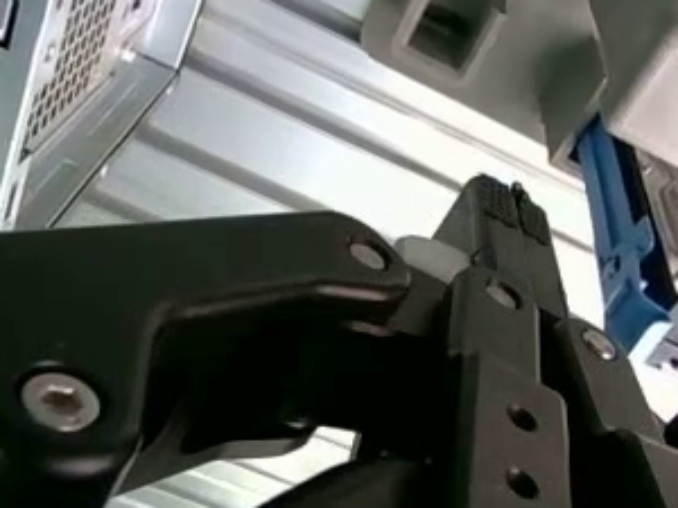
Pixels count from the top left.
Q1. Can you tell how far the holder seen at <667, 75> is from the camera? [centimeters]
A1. About 19.4 cm.

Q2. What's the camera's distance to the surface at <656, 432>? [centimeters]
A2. About 10.9 cm.

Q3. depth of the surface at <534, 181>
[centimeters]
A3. About 37.2 cm.

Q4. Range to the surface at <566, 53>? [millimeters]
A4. About 335 mm.

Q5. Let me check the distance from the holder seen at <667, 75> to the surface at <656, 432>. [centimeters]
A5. About 11.0 cm.

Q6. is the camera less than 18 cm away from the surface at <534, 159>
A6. Nope.

